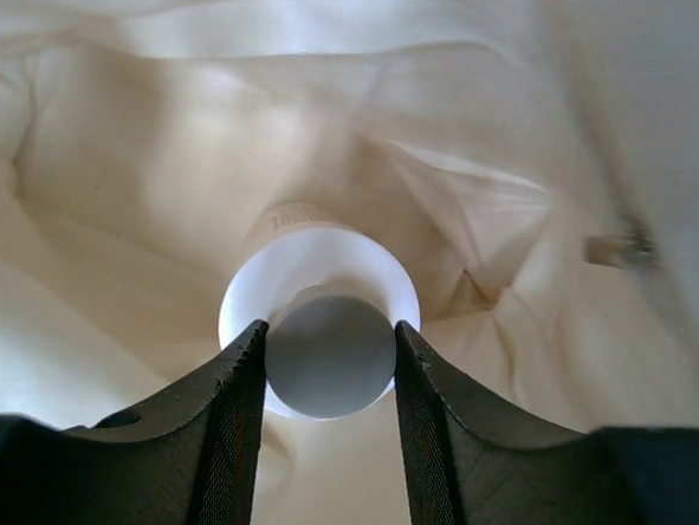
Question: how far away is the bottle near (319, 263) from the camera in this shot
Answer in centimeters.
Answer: Depth: 14.9 centimeters.

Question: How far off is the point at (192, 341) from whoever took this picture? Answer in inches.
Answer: Looks like 9.9 inches.

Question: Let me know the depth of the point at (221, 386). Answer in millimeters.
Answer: Its depth is about 92 millimeters.

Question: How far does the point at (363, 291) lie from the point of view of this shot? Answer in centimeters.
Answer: It's 15.3 centimeters away.

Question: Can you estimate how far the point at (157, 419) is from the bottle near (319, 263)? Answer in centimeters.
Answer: About 8.1 centimeters.

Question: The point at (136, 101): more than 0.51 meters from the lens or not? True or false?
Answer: False

